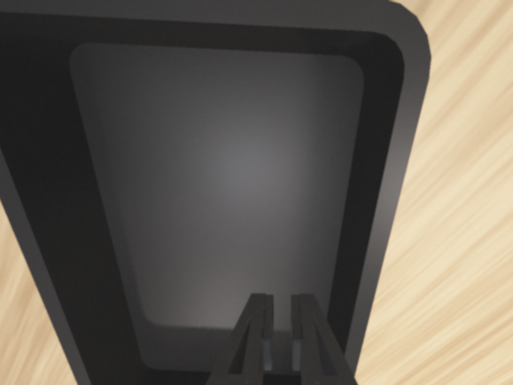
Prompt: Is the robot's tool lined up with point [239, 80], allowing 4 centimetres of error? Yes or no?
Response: No.

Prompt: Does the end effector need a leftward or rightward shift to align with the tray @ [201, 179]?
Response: Left.

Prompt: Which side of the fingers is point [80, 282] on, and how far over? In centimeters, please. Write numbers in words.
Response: Left by ten centimetres.

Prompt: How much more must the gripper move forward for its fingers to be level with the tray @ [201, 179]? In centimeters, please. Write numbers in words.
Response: Six centimetres.

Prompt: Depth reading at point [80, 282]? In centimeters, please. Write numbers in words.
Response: Twelve centimetres.

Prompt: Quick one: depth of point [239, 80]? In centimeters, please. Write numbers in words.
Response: Eleven centimetres.

